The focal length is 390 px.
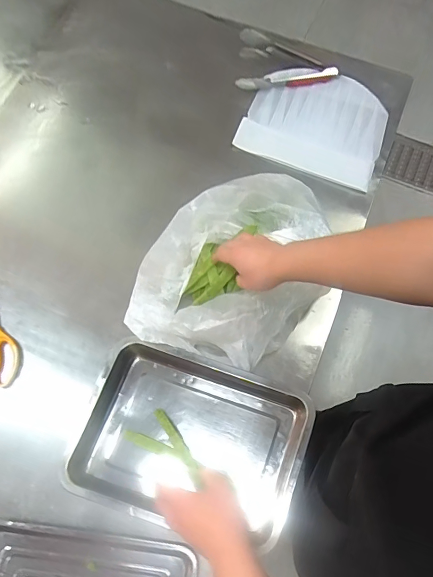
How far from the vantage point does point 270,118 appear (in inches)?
35.62

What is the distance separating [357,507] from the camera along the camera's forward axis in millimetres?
319

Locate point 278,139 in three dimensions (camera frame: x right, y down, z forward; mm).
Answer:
(136, -300, 879)

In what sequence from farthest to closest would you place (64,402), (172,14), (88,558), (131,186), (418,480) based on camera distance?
(172,14) → (131,186) → (64,402) → (88,558) → (418,480)

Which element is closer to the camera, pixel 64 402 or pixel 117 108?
pixel 64 402

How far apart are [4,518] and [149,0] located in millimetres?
1116

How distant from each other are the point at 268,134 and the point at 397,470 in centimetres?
75.0

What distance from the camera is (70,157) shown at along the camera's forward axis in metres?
0.874

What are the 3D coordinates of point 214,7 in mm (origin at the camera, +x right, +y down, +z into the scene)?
(18, -1513, 2514)

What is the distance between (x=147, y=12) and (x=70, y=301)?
70.7 cm

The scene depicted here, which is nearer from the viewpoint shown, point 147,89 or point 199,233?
point 199,233

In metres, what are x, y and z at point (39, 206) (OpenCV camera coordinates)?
(-0.335, -0.145, 0.853)

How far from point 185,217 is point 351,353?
1.008 meters

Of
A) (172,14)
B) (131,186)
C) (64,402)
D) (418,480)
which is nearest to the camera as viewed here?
(418,480)

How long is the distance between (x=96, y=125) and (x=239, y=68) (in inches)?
13.29

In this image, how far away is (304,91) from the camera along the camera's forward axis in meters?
0.940

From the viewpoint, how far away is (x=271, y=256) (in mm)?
556

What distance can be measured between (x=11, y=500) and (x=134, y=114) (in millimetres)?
751

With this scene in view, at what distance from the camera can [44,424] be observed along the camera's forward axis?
26.32 inches

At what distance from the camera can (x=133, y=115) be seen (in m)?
0.896

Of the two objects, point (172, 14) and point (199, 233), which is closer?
point (199, 233)

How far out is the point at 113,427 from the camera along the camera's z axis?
658 mm

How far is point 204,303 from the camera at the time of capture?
69.3 cm
